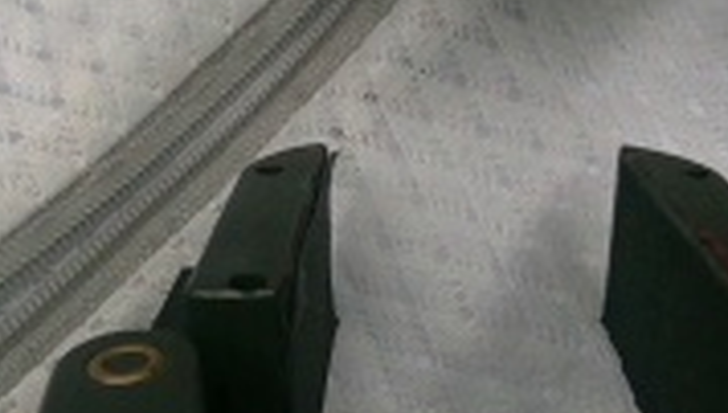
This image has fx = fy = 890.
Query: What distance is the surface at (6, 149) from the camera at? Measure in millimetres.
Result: 123 millimetres.
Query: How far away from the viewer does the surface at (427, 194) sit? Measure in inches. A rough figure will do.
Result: 5 inches.
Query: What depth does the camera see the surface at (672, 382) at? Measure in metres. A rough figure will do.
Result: 0.08 metres.
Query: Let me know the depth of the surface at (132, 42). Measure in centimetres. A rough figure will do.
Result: 13 centimetres.
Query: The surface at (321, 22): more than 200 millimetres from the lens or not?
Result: No.
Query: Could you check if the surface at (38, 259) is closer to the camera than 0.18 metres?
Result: Yes.
